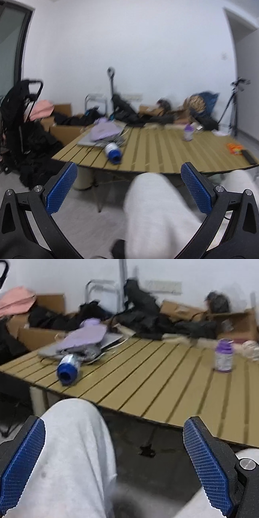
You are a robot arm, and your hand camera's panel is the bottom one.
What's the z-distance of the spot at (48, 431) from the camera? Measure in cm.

Roughly 39.7 centimeters.

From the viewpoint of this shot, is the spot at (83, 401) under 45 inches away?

Yep.

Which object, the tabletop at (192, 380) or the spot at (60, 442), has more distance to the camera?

The tabletop at (192, 380).

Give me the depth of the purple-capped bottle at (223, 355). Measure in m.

Roughly 0.682 meters.

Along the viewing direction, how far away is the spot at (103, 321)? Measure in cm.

Roughly 127.0 centimeters.

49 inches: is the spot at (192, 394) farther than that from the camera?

Nope.

